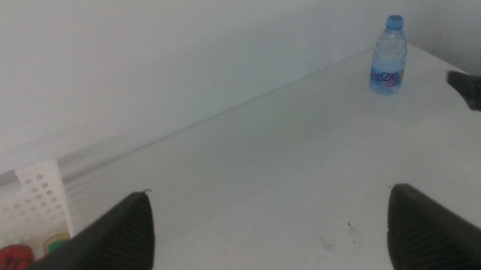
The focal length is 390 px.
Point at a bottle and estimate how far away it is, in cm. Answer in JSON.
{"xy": [390, 51], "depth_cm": 75.4}
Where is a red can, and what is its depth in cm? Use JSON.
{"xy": [13, 257], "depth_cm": 52.4}
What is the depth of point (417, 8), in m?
0.98
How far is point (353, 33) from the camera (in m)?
0.91
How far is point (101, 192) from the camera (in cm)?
67.3
